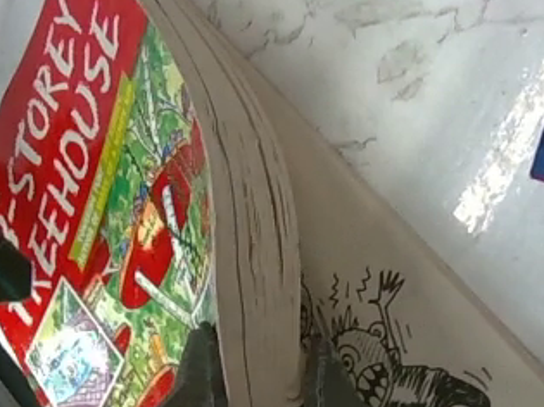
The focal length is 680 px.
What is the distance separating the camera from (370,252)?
0.161m

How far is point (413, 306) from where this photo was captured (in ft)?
0.508

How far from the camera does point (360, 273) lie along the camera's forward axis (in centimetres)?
16.2

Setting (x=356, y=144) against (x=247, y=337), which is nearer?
(x=247, y=337)

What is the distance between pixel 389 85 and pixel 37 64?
115mm

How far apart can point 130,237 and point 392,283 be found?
0.073m

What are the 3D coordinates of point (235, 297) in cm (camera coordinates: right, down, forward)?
(-0.7, 1.9, 13.3)

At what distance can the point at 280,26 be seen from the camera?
17.8 cm

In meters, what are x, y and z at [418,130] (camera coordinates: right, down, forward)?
(0.034, -0.017, 0.156)

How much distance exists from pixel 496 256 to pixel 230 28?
94 millimetres

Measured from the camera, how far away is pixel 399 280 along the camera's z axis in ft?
0.516

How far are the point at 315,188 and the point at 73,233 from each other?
0.265 ft

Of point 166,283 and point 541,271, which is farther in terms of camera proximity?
point 166,283

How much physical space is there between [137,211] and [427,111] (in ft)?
0.262

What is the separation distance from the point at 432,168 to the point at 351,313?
3.9cm

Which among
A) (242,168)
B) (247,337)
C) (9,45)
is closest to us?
(247,337)

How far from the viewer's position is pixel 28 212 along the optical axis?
0.221 metres

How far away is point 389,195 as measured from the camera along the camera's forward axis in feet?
0.528

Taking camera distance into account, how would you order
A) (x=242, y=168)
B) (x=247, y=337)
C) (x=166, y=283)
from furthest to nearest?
(x=166, y=283) → (x=242, y=168) → (x=247, y=337)

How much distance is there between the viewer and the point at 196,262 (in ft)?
0.547

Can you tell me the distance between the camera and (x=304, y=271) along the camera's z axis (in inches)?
6.57

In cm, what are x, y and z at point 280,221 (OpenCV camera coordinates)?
(0.2, 0.4, 15.2)

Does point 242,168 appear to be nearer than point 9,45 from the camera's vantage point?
Yes
